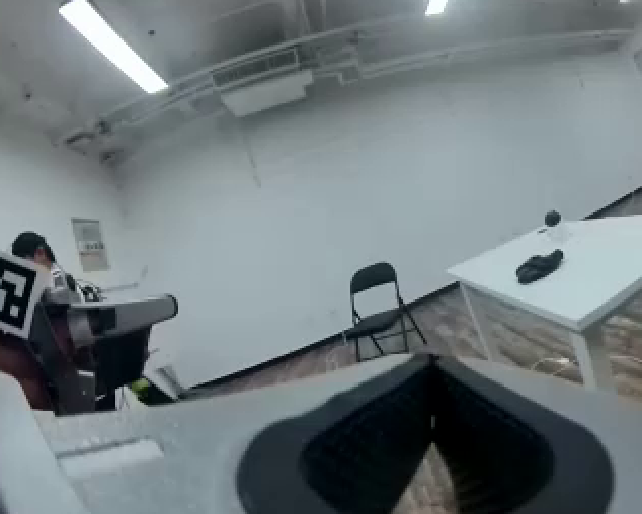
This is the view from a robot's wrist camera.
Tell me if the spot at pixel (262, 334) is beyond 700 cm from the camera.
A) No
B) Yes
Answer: A
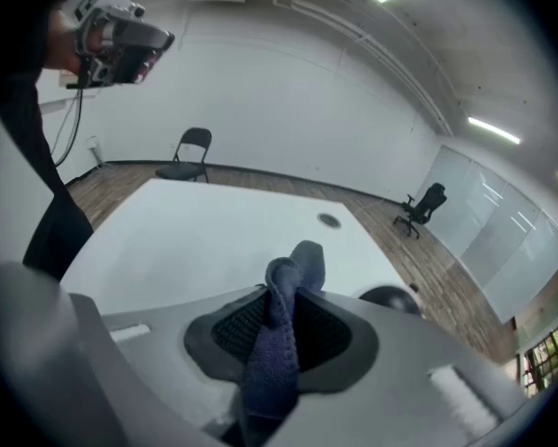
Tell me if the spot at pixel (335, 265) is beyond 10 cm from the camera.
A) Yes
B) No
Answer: A
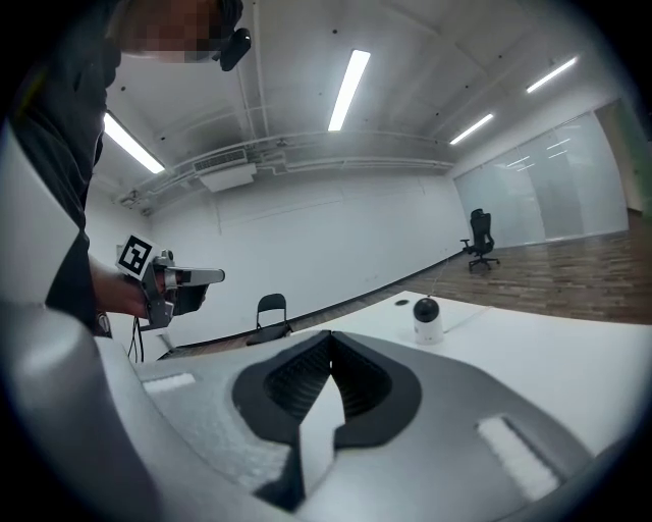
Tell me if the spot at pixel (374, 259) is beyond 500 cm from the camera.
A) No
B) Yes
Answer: A
